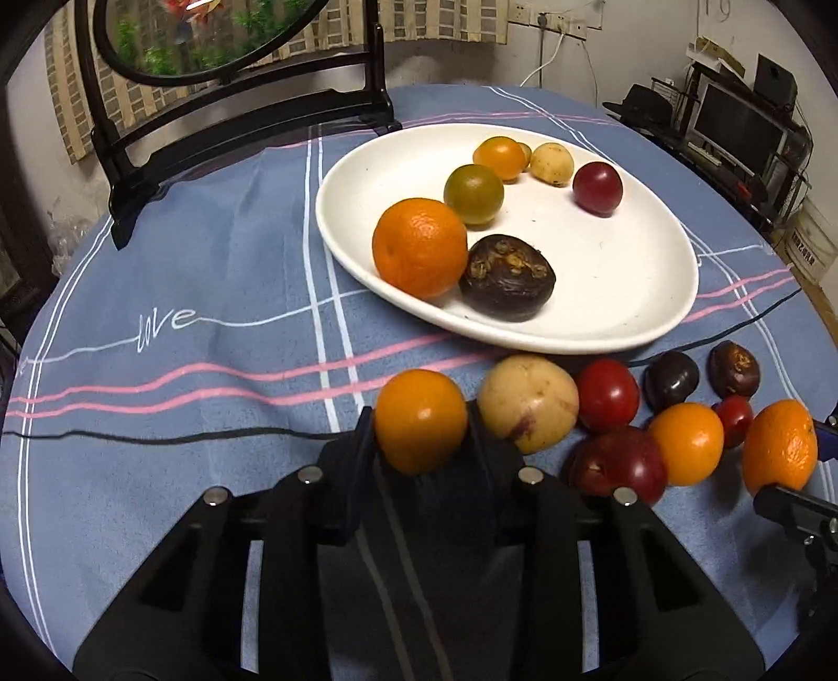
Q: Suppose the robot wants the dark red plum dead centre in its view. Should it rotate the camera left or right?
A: right
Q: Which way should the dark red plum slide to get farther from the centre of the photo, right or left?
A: right
